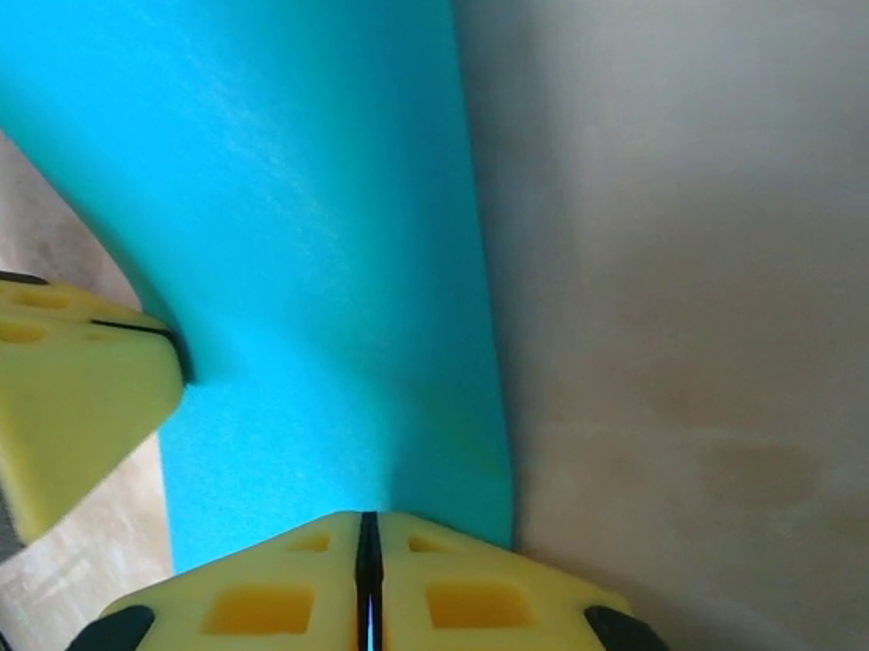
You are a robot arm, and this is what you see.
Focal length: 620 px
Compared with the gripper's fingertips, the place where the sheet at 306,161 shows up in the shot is higher.
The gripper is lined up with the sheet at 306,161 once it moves 9 mm left and 55 mm up.
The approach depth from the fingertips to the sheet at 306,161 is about 11 mm.
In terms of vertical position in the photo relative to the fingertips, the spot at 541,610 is further down.
